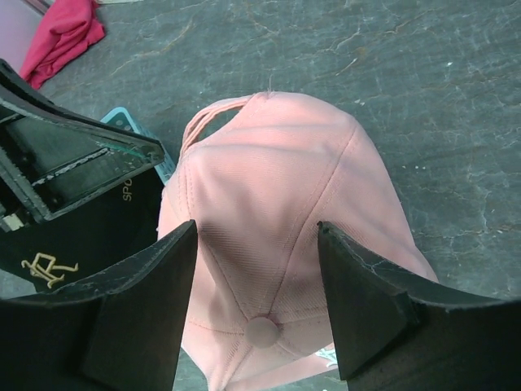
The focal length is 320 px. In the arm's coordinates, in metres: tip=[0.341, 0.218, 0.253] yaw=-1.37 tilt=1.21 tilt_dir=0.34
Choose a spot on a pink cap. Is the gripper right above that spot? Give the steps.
Pink cap: pixel (294, 163)
Spot straight below the gripper: (256, 232)
Offset right in the picture ≈ 0.019 m
Offset up in the picture ≈ 0.033 m
Picture right, in the arm's axes = (cos(yaw), sin(yaw)) = (cos(-1.37), sin(-1.37)) = (0.199, -0.980)
Picture up, in the arm's axes = (-sin(yaw), cos(yaw)) = (0.980, 0.199)
Move = offset right × picture right + offset up × picture up = 0.019 × (0.199, -0.980) + 0.033 × (0.980, 0.199) = (0.036, -0.012) m
Goal = tip + move = (0.341, 0.218) + (0.036, -0.012) = (0.377, 0.206) m
Distance to move = √(0.036² + (-0.012)²) = 0.038 m
Lined up (within 0.02 m)? 0.038 ≥ 0.02, so no
